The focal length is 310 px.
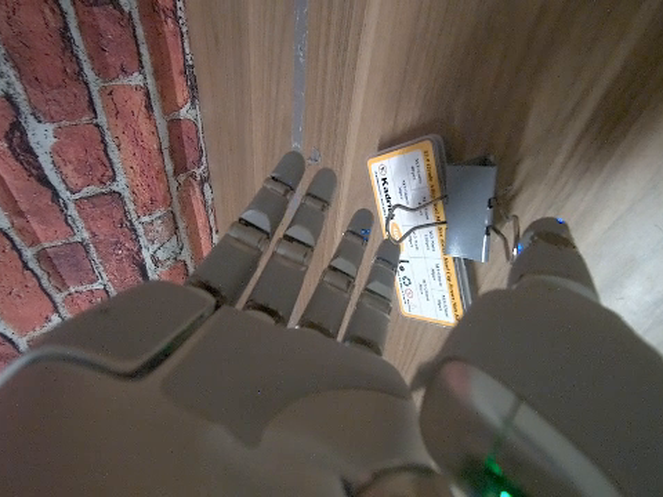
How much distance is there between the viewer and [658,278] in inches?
5.60

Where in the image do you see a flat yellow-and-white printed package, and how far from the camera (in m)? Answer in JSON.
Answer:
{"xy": [417, 228], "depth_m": 0.221}

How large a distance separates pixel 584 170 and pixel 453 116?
0.076 meters

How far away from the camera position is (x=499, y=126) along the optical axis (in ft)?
0.576

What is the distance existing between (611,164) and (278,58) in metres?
0.281

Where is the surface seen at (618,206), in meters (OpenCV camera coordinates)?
(0.136, -0.018, 0.146)

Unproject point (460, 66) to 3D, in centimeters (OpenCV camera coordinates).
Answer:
(7.6, -9.8, 18.3)

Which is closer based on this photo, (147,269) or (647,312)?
(647,312)

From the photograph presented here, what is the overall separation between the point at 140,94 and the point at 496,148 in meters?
0.457

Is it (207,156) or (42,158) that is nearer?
(42,158)

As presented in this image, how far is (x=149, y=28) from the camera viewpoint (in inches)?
16.15

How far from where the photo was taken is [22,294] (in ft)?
1.466

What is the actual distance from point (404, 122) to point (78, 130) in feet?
1.365

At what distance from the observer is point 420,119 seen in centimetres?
21.2

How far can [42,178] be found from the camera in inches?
15.54

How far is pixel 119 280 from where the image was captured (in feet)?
1.746

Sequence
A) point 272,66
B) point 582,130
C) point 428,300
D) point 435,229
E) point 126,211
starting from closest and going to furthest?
point 582,130
point 435,229
point 428,300
point 272,66
point 126,211

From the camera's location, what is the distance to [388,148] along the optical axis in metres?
0.239
